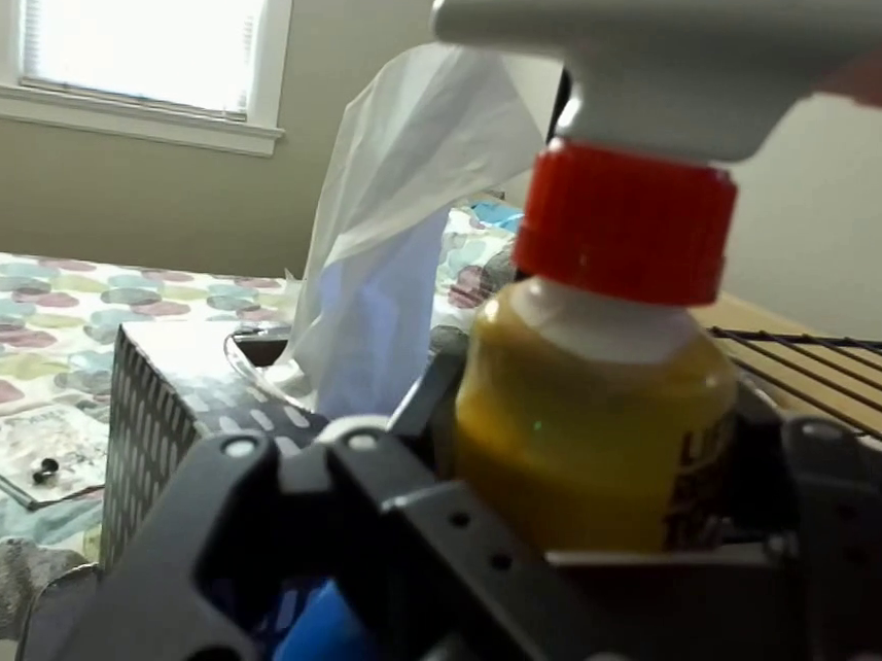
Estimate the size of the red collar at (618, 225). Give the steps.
Physical size ≈ 3.2 cm
Endpoints: (526, 209), (725, 244)
Apparent size = √((725 - 526)² + (244 - 209)²) = 202 px
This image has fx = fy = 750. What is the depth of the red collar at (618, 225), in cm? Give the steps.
Distance from the camera = focal length · physical size / apparent size = 750 · 3.2 / 202 = 11.9 cm
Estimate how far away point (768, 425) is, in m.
0.14
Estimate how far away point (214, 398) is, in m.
0.23
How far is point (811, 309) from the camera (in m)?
1.42
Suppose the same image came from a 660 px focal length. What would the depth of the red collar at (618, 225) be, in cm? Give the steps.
Distance from the camera = focal length · physical size / apparent size = 660 · 3.2 / 202 = 10.5 cm
